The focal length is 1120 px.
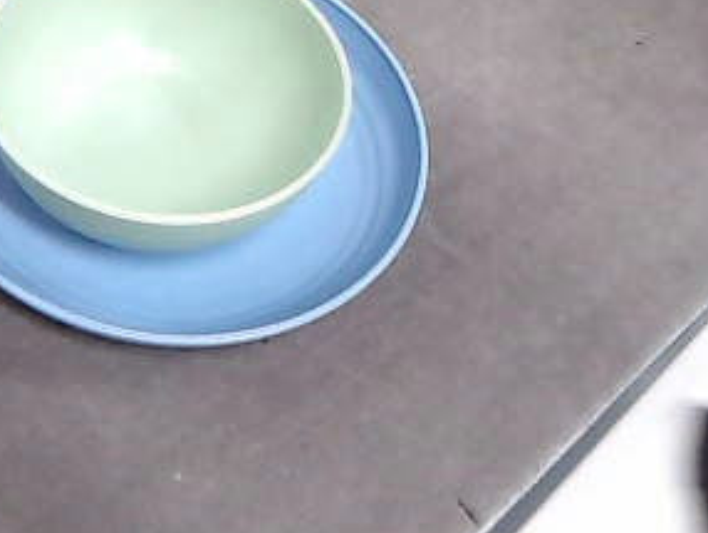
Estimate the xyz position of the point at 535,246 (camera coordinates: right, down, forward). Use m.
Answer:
(0.075, -0.008, 0.469)

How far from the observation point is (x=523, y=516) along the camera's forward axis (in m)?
0.404

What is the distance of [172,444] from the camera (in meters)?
0.387

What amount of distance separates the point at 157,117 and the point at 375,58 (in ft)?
0.331

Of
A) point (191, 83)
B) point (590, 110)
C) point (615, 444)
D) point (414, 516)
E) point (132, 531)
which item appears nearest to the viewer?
point (132, 531)

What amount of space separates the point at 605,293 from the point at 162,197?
18.3 cm

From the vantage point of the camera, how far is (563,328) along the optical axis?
1.476ft

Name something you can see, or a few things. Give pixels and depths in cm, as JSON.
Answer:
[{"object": "bowl", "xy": [167, 85], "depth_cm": 45.6}]

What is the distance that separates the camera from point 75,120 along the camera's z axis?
1.414ft

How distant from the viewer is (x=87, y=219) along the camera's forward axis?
1.253 ft

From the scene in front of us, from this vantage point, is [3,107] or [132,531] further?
[3,107]

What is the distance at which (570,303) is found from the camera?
0.457 metres

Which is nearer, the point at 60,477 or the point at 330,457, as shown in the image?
the point at 60,477

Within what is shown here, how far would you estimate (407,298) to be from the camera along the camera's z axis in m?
0.441

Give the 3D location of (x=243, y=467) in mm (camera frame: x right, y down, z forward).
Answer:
(-38, 68, 389)

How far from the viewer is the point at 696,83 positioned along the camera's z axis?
54.4cm

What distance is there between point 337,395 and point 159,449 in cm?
6.7

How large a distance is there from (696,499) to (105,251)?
326 millimetres
